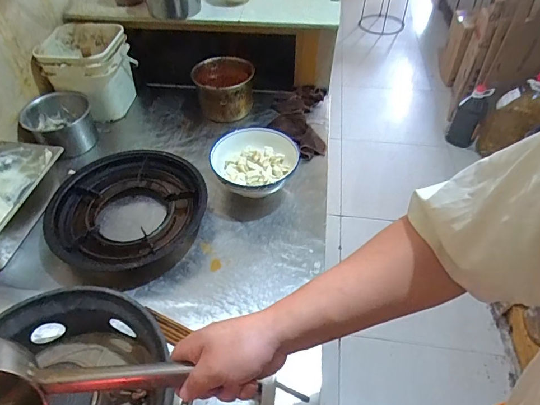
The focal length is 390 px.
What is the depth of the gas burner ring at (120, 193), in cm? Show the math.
Endpoints: (43, 216), (204, 215)
Physical size ≈ 35.0 cm
Size in the image = √((204 - 43)² + (216 - 215)²) = 161 px
Depth = focal length × physical size / size in the image = 390 × 35.0 / 161 = 84.8 cm
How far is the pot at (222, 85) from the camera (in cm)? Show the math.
Endpoints: (222, 56), (222, 123)
Physical size ≈ 19.4 cm
Size in the image = 123 - 56 = 67 px
Depth = focal length × physical size / size in the image = 390 × 19.4 / 67 = 112.9 cm
